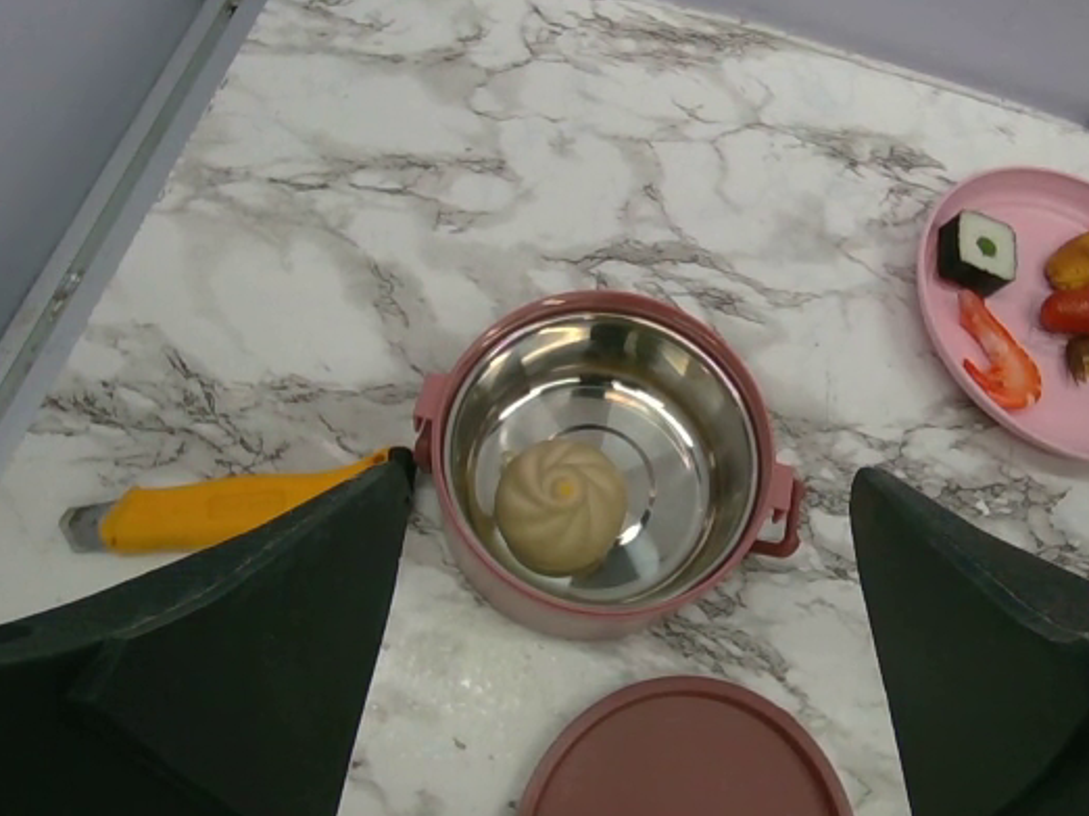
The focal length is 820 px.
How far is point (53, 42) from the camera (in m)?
0.404
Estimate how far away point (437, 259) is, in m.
0.436
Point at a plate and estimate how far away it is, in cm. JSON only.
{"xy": [1048, 207], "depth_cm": 53.1}
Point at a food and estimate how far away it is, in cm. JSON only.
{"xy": [1012, 378], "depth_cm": 46.1}
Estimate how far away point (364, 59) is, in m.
0.482
